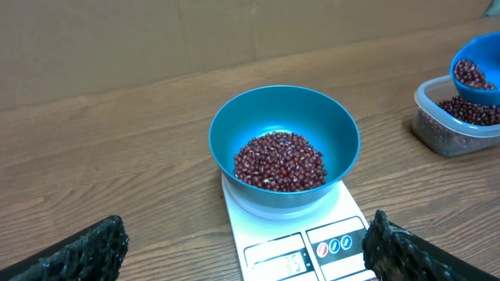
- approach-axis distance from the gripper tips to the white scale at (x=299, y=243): 0.132 meters.
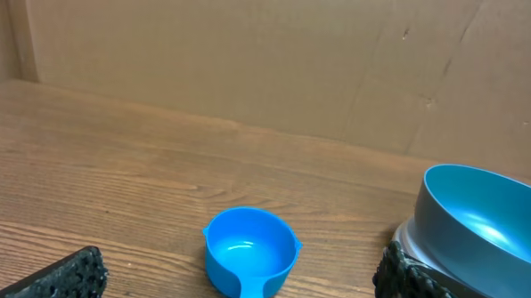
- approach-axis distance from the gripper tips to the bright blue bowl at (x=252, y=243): 0.177 meters.
